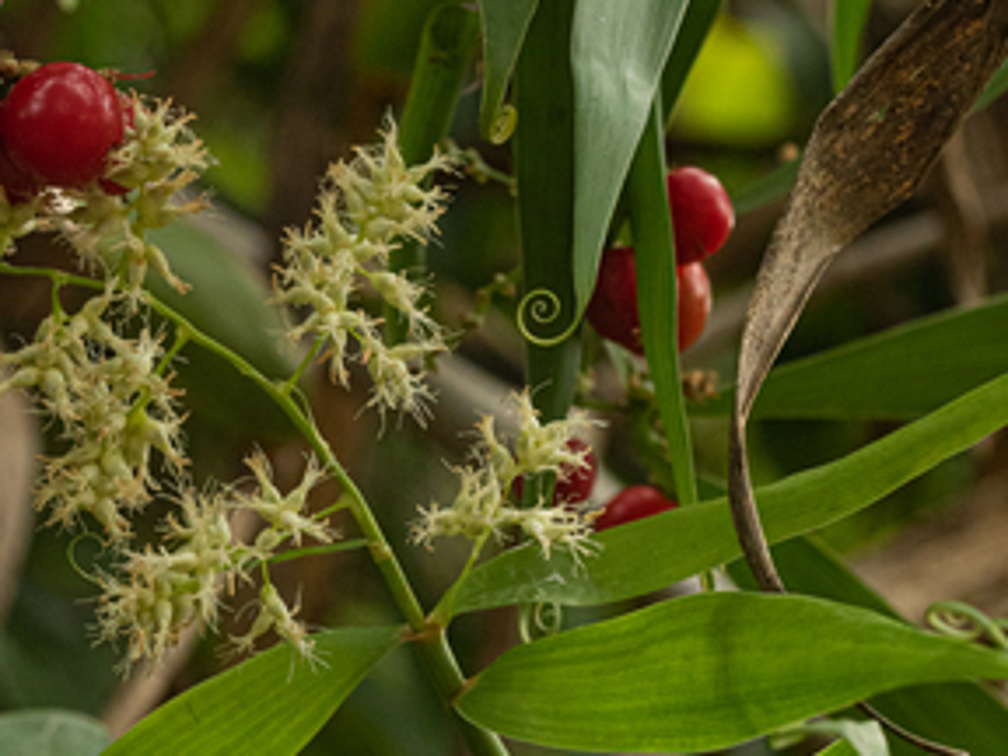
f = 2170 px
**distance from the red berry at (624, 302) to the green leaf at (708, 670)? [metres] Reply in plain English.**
That's roughly 0.032 m.

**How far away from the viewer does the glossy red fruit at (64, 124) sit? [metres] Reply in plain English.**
0.140 m or so.

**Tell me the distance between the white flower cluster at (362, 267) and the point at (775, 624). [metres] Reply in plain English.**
Roughly 0.036 m in a straight line.

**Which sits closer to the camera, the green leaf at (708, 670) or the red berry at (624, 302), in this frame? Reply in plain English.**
It's the green leaf.

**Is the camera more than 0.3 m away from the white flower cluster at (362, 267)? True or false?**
False.

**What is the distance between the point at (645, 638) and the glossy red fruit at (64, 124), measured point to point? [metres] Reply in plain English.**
Somewhere around 0.051 m.

